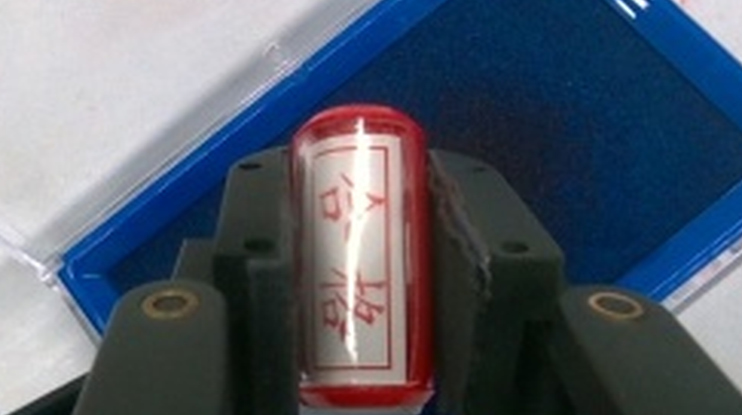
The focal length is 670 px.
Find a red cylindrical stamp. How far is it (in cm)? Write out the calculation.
Pixel: (358, 157)
Edge pixels: (356, 105), (368, 413)
Size in pixels = √((368 - 356)² + (413 - 105)²) = 308 px
Actual size ≈ 4.9 cm
Distance from the camera = focal length × actual size / size in pixels = 670 × 4.9 / 308 = 10.7 cm
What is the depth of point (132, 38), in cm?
16.5
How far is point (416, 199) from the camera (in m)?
0.11
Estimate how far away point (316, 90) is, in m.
0.14
